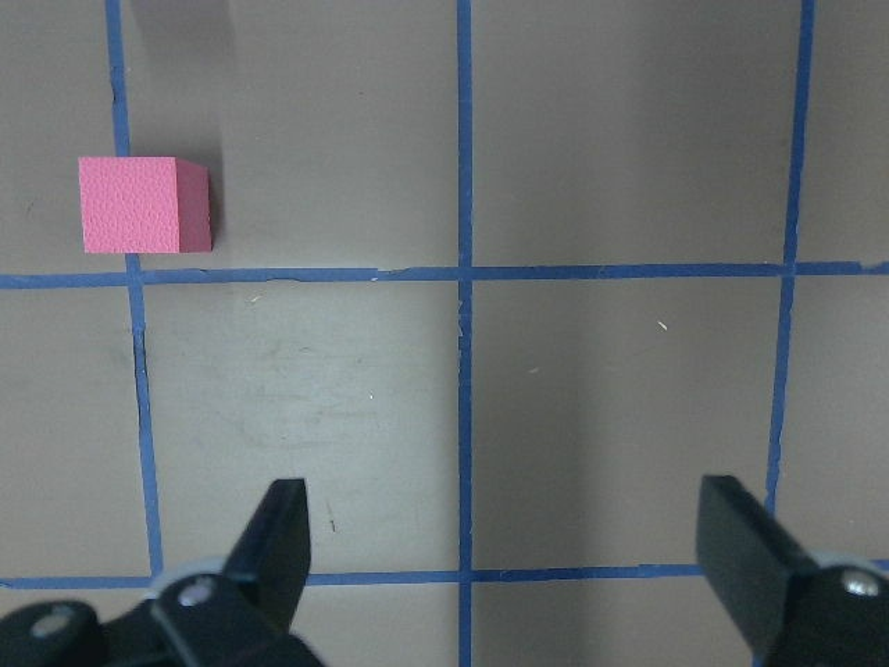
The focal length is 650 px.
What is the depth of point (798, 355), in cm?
49.2
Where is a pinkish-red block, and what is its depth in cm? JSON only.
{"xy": [143, 204], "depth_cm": 40.4}
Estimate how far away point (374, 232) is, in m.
0.47
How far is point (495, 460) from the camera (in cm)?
49.9
